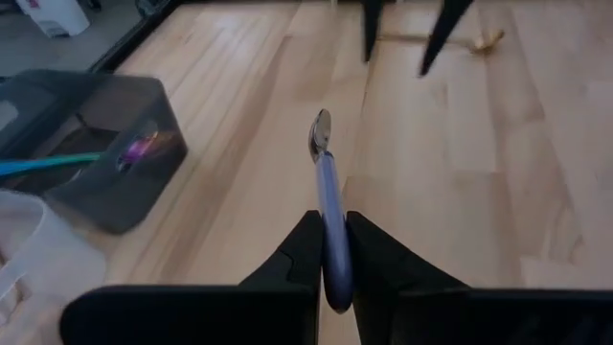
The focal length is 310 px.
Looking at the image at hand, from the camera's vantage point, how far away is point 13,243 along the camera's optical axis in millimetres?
288

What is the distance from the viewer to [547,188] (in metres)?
0.26

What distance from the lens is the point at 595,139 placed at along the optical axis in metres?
0.29

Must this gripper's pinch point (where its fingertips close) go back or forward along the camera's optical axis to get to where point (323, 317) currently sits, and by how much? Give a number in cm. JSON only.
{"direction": "forward", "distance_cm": 11.3}

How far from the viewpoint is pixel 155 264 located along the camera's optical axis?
264 mm

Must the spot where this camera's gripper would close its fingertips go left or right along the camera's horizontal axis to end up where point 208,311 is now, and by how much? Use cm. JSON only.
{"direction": "left", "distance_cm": 2.1}

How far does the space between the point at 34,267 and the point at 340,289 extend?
227 millimetres

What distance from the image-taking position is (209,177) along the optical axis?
0.32 metres

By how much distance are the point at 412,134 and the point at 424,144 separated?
0.67 inches

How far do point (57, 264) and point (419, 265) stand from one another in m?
0.26

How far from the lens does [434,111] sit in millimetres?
337

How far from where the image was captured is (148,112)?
10.95 inches

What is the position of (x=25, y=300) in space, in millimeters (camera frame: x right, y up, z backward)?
(-189, -84, -206)

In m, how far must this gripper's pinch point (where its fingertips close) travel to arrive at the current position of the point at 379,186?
0.18

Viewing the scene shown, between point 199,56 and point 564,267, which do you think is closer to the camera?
point 564,267

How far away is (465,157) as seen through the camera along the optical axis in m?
0.29

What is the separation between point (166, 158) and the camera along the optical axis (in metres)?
0.31

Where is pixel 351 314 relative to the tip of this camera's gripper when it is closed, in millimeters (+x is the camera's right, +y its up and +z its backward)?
(21, -81, -112)

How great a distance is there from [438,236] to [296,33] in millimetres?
373

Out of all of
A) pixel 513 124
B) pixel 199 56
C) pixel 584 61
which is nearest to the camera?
pixel 513 124

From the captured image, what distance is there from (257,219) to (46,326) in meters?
0.17

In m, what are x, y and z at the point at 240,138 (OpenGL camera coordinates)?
(-0.075, 0.041, -0.348)

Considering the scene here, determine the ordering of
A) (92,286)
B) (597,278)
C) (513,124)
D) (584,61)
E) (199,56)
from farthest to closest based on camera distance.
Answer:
(199,56)
(584,61)
(513,124)
(92,286)
(597,278)

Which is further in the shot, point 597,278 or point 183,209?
point 183,209

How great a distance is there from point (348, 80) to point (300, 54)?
0.10 meters

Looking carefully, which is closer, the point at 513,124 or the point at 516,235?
the point at 516,235

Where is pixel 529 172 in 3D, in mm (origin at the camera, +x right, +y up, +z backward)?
(198, 3, -276)
